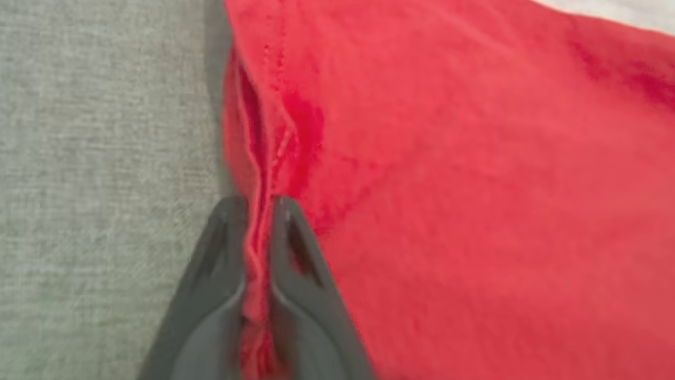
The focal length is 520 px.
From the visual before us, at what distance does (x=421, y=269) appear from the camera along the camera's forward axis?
112 millimetres

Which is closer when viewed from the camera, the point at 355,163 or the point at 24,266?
the point at 24,266

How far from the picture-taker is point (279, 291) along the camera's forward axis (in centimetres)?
8.0

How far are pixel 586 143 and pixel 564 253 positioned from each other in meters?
0.038

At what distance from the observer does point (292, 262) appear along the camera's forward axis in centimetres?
8.9

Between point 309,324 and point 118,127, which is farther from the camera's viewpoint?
point 118,127

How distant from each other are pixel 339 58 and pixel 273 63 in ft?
0.064

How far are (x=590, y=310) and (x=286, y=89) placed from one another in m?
0.083

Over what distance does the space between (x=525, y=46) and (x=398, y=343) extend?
0.102 metres

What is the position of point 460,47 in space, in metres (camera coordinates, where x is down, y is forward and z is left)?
(-0.039, 0.148, -0.033)

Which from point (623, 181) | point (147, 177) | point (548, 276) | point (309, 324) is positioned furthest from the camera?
point (623, 181)

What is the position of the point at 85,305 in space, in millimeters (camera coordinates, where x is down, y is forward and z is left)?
(21, 84, 44)

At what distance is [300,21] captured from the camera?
0.132 meters

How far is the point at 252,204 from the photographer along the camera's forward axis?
0.314ft

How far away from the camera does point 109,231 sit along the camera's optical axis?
92mm

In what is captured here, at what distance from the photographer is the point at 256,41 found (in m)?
0.119

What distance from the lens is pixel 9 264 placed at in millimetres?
82

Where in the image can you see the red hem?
(255,318)
